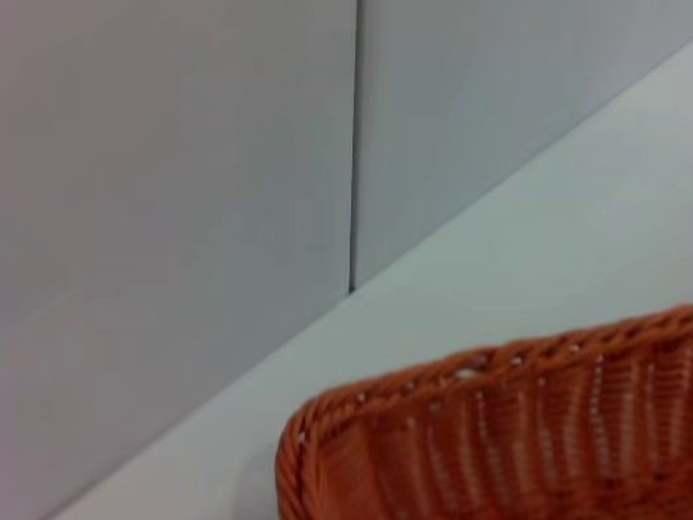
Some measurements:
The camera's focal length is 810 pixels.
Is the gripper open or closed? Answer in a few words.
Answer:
Can't tell; no gripper is visible.
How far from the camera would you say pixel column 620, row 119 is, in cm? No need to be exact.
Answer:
Somewhere near 61 cm.
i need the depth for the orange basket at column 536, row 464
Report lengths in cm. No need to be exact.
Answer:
I'd estimate 38 cm.
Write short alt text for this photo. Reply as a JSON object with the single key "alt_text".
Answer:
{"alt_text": "Part of a reddish-orange woven basket on a white surface, beside a pale grey panel with a dark vertical seam."}
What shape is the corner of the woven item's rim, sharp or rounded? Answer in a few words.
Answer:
Rounded
